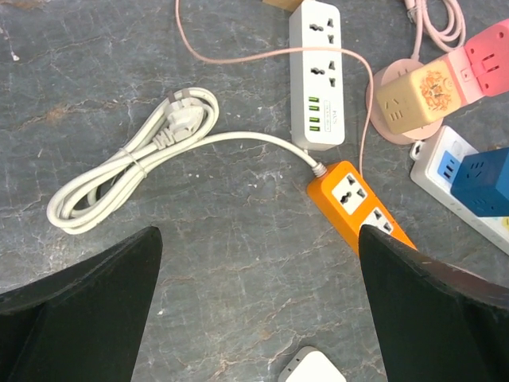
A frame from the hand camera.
After turning this image a quarter turn counterclockwise, is the orange socket strip near (345, 199) below or above the white socket strip near (495, 228)? -> below
Because of the white socket strip near (495, 228), which side of the frame is the risky lane, left or right? -> right
With the least rotation, the arm should get the orange socket strip near (345, 199) off the edge of the image. Should the camera yaw left or right? -> left
